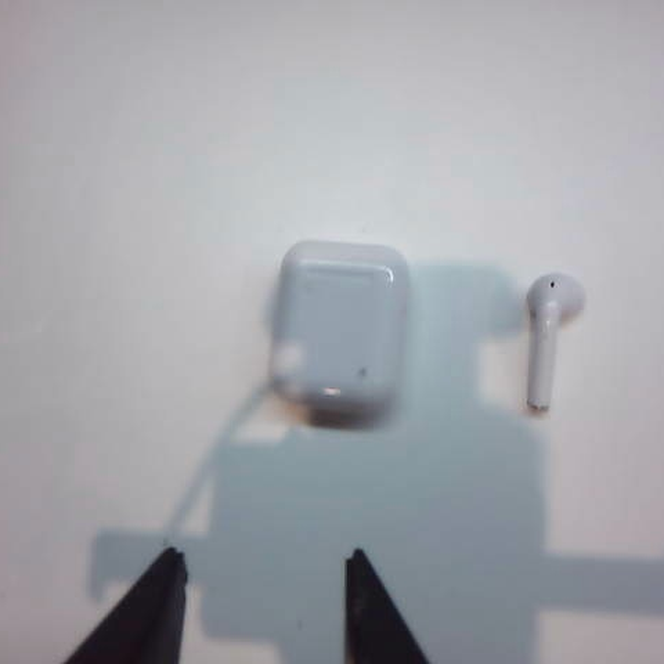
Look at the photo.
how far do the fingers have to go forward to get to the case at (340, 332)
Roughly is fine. About 11 centimetres
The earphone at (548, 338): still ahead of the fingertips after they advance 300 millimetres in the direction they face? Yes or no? No
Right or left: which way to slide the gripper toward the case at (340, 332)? Right
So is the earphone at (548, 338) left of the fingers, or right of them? Right
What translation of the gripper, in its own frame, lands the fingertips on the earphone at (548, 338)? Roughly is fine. Right 8 centimetres, then down 3 centimetres, then forward 12 centimetres
